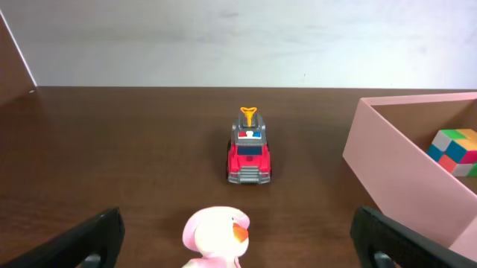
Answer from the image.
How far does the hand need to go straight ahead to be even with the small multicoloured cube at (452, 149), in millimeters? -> Around 227 millimeters forward.
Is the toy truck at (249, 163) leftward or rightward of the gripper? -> My answer: right.
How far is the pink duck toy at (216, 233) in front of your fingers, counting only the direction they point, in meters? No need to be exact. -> The pink duck toy at (216, 233) is 0.09 meters ahead.
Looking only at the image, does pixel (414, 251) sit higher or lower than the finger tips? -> Pixel (414, 251) is lower in the image.
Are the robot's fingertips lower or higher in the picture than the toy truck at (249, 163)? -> The robot's fingertips are lower in the picture.
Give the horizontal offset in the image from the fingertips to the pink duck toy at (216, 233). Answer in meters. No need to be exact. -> Around 0.02 meters left.
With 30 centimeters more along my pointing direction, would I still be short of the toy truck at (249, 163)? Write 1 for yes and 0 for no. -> 0
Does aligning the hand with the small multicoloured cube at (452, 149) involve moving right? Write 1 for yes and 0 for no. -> 1
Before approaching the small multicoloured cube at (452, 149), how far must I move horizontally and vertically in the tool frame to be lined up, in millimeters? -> Aligning the claw with the small multicoloured cube at (452, 149) in the gripper frame takes 304 millimeters right and 96 millimeters down.
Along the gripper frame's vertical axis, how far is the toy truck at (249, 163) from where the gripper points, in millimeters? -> The TCP, moving up or down in the gripper frame to center on the toy truck at (249, 163), needs to go 105 millimeters down.
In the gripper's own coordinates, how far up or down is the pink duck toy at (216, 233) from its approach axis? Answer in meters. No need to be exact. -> The gripper's vertical error to the pink duck toy at (216, 233), expressed in its own frame, is 0.11 meters down.
